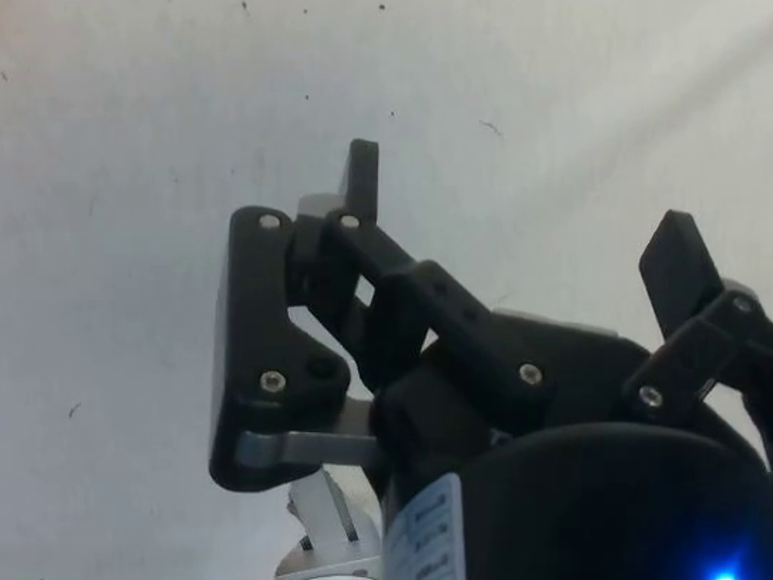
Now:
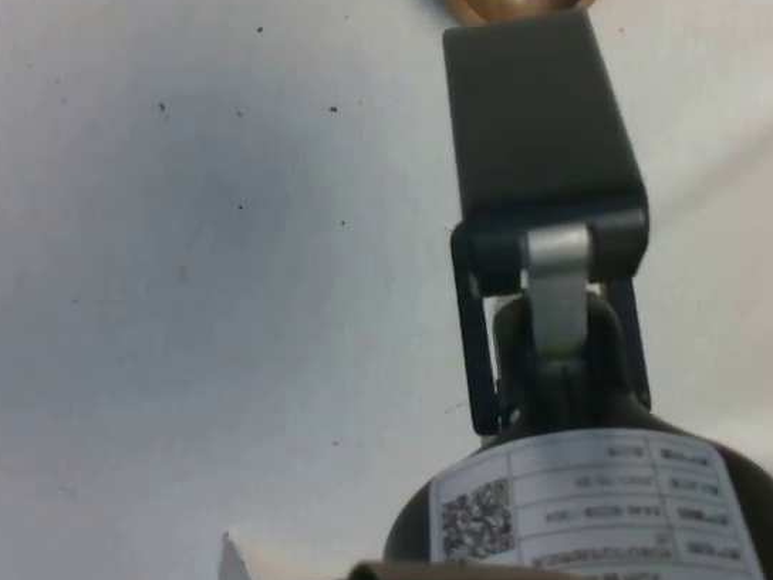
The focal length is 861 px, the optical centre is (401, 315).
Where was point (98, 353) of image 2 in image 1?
[192, 230]
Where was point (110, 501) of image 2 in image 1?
[201, 376]
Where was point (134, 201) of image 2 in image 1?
[222, 88]
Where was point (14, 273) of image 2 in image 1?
[128, 153]
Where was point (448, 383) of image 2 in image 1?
[490, 275]
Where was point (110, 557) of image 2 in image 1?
[200, 434]
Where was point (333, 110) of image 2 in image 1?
[381, 7]
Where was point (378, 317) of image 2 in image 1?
[426, 206]
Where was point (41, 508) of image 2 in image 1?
[145, 379]
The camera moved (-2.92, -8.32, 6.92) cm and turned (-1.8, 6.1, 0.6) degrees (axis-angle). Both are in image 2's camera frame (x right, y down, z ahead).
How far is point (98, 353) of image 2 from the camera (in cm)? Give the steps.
In image 1: (192, 230)
Lens distortion: small
With the camera's turn undone = (192, 230) rotated by (1.8, -6.1, -0.6) degrees = (90, 202)
Disparity in y = 202 - 353 = -151 px
Pixels from centre = 202 - 315 = -113 px
Depth = (focal length * move down - pixels from centre * move ahead) / disparity = (861 * (-8.32) - (-113) * 6.92) / (-151) = (-7163.52 - (-781.96)) / (-151) = -6381.56 / (-151) = 42.3 cm
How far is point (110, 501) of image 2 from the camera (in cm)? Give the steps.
In image 1: (201, 376)
Lens distortion: small
With the camera's turn undone = (201, 376) rotated by (1.8, -6.1, -0.6) degrees = (103, 353)
Disparity in y = 353 - 501 = -148 px
Pixels from centre = 353 - 315 = 38 px
Depth = (focal length * move down - pixels from centre * move ahead) / disparity = (861 * (-8.32) - 38 * 6.92) / (-148) = (-7163.52 - 262.96) / (-148) = -7426.48 / (-148) = 50.2 cm
